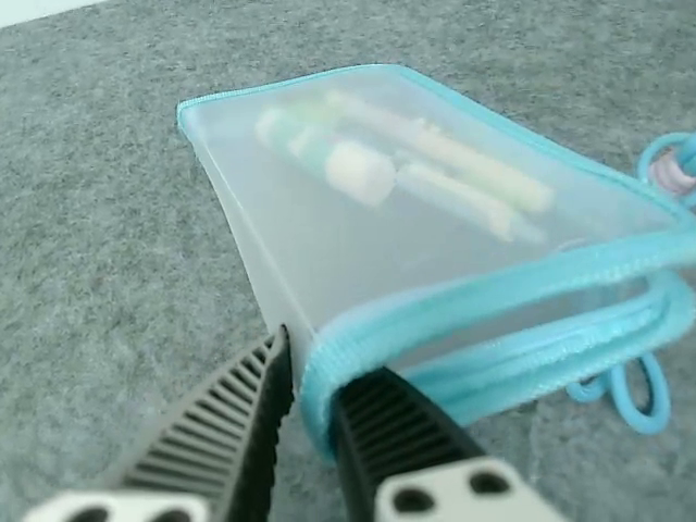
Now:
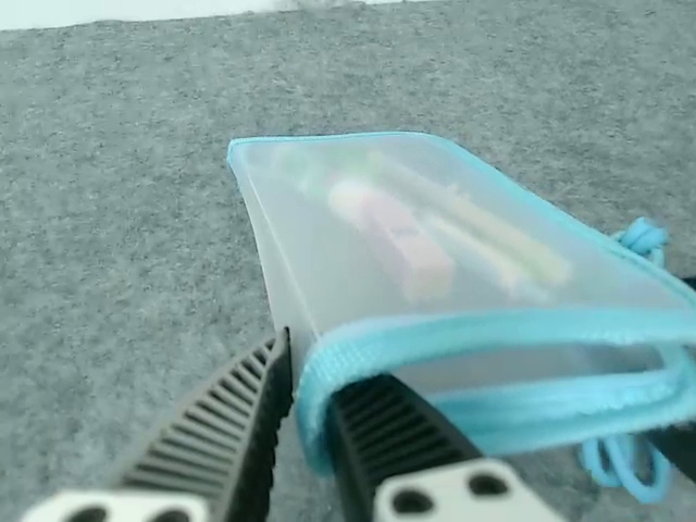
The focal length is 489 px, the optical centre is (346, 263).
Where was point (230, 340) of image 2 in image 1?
[135, 341]
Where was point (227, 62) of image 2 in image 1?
[99, 51]
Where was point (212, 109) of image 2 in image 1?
[87, 102]
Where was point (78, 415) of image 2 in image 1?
out of view
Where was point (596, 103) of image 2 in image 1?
[493, 19]
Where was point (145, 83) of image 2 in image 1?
[12, 90]
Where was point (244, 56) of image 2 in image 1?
[116, 41]
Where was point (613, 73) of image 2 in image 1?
out of view
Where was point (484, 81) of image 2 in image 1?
[375, 19]
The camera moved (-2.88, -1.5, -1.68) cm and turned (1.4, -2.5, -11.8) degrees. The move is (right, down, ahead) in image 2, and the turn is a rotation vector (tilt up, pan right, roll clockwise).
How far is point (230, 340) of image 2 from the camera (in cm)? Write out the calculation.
Match in image 1: (135, 341)
Lens distortion: small
With the camera's turn undone = (135, 341) rotated by (-1.4, 2.5, 11.8) degrees = (147, 310)
Disparity in x = 147 - 230 = -83 px
Pixels from centre = 147 - 346 = -199 px
Depth = (focal length × move right - pixels from centre × move ahead) / disparity = (489 × (-2.88) - (-199) × (-1.68)) / (-83) = (-1408.32 - 334.32) / (-83) = -1742.64 / (-83) = 21.0 cm
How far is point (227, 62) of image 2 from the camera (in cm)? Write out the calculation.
Match in image 1: (99, 51)
Lens distortion: small
With the camera's turn undone = (99, 51) rotated by (-1.4, 2.5, 11.8) degrees = (173, 26)
Disparity in x = 173 - 227 = -54 px
Pixels from centre = 173 - 346 = -173 px
Depth = (focal length × move right - pixels from centre × move ahead) / disparity = (489 × (-2.88) - (-173) × (-1.68)) / (-54) = (-1408.32 - 290.64) / (-54) = -1698.96 / (-54) = 31.5 cm
